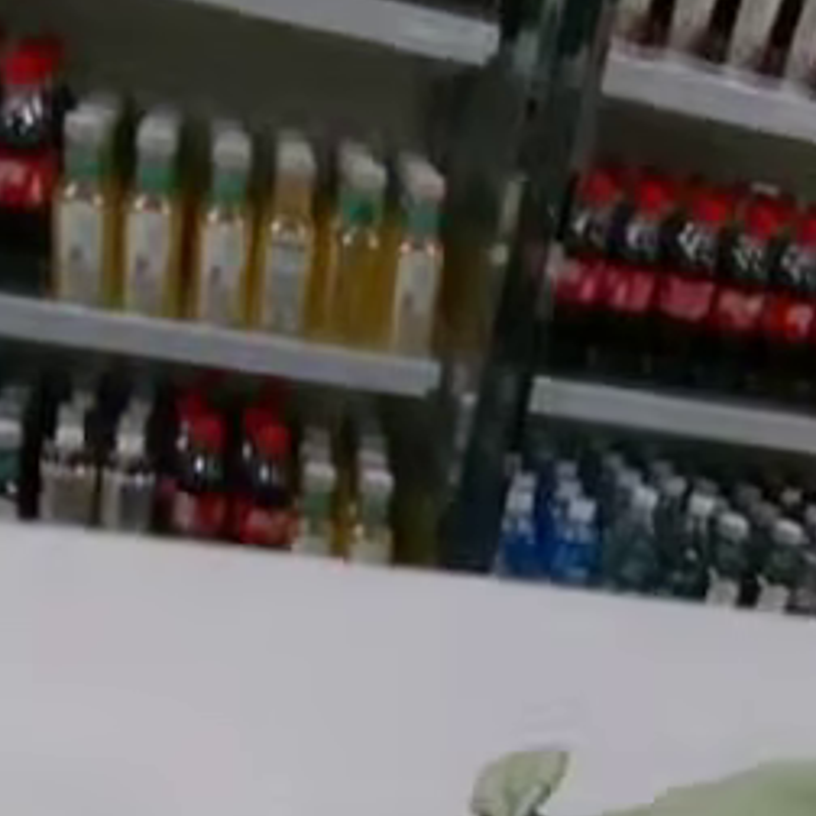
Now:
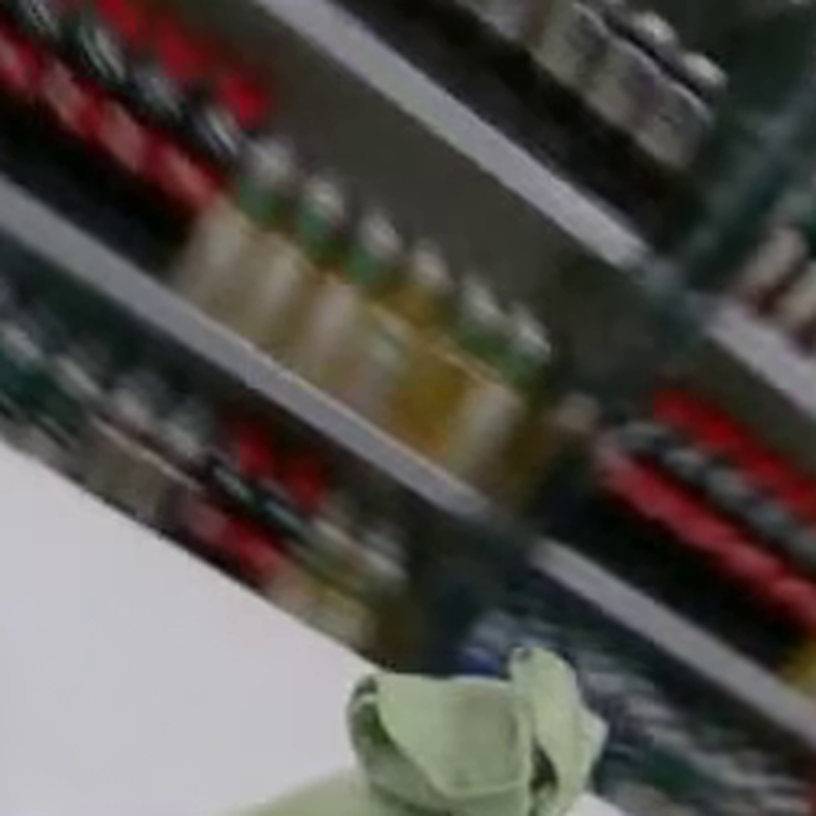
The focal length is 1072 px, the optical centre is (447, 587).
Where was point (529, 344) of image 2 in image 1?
[427, 188]
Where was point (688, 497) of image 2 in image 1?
[658, 273]
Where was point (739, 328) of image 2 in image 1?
[635, 72]
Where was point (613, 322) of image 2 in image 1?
[505, 129]
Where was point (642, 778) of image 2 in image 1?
[722, 574]
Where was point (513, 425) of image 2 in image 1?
[440, 277]
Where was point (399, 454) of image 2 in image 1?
[350, 360]
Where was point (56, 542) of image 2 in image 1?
out of view
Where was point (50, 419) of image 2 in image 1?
out of view
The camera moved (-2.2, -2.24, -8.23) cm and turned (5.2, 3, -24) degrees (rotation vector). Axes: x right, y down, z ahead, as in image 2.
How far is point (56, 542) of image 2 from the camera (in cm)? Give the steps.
Same point in image 1: out of view, so can't triangulate
Estimated depth ≈ 53.0 cm
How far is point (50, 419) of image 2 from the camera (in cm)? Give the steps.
Same point in image 1: out of view, so can't triangulate
Estimated depth ≈ 127.7 cm
